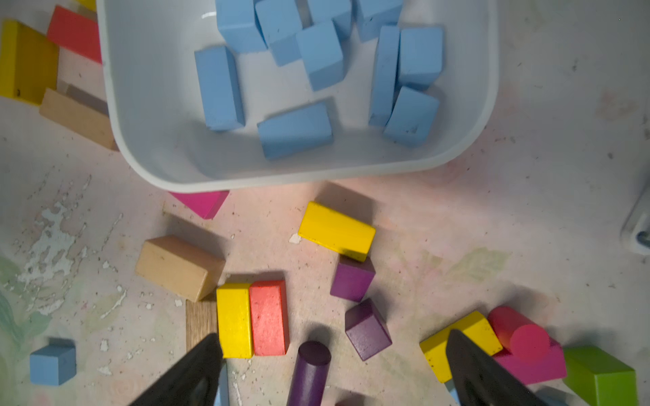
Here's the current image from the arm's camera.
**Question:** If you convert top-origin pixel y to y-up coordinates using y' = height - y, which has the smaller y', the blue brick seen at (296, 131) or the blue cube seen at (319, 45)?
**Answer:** the blue brick

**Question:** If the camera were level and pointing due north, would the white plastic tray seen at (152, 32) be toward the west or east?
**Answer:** west

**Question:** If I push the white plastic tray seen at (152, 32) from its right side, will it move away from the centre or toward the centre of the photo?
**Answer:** away from the centre

